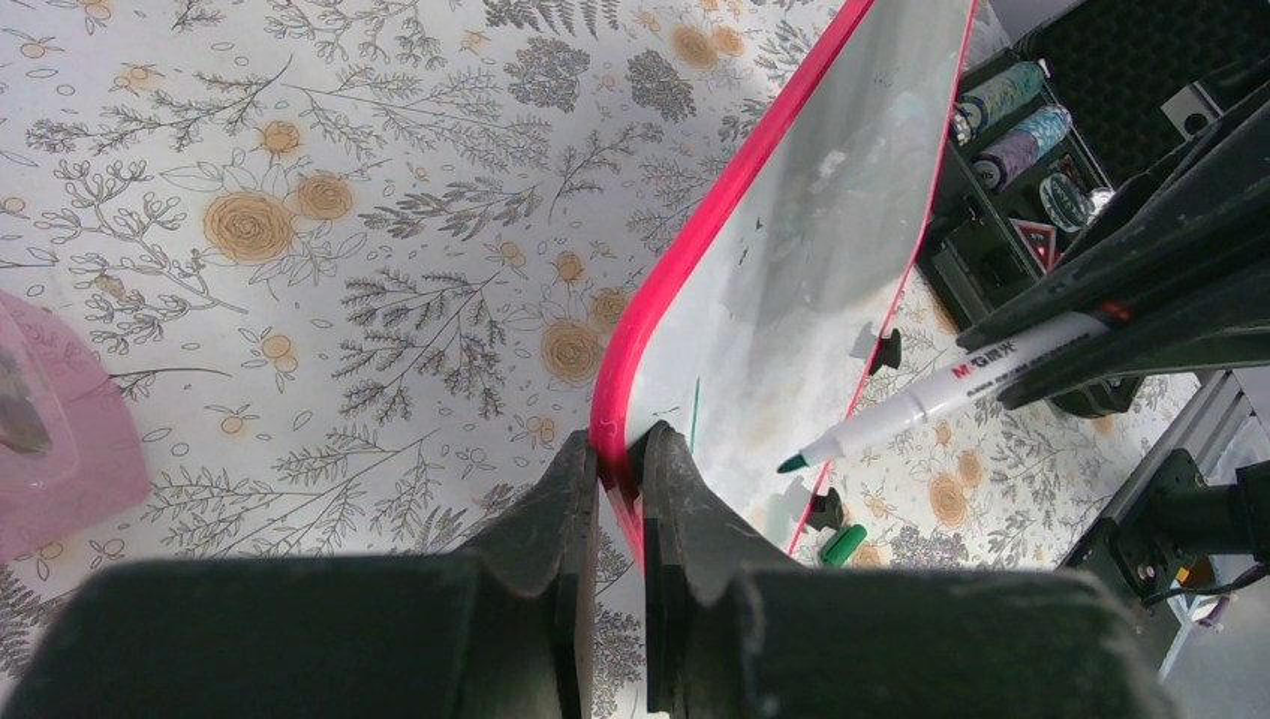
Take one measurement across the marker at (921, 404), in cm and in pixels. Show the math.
Physical size ≈ 7.6 cm
Edges: (791, 471), (1093, 317)
Size in pixels = sqrt((1093 - 791)^2 + (471 - 317)^2) = 339 px
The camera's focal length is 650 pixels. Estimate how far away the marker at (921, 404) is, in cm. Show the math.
Depth = focal length * physical size / size in pixels = 650 * 7.6 / 339 = 14.6 cm
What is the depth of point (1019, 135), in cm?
59.0
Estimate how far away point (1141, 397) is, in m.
0.686
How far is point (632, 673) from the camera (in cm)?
35.1
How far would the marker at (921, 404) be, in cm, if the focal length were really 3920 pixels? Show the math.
Depth = focal length * physical size / size in pixels = 3920 * 7.6 / 339 = 87.9 cm
